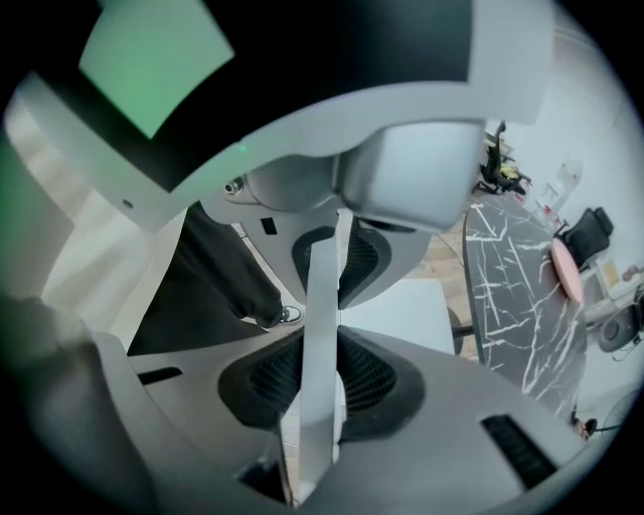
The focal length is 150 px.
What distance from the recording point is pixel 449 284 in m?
0.910

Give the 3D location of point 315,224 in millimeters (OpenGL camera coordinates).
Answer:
(-7, 23, -114)

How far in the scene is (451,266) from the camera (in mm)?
985

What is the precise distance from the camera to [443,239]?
1104 millimetres

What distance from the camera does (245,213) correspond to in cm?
11.4

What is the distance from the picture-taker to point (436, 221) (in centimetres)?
10.8

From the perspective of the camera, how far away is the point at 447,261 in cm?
101.0

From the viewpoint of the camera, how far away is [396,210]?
0.107 m

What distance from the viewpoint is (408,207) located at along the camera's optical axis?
10.6 centimetres

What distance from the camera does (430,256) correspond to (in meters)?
1.034

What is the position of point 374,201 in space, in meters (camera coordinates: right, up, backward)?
(0.037, 0.040, -0.107)

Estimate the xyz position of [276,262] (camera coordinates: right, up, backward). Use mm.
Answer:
(-39, -5, -120)
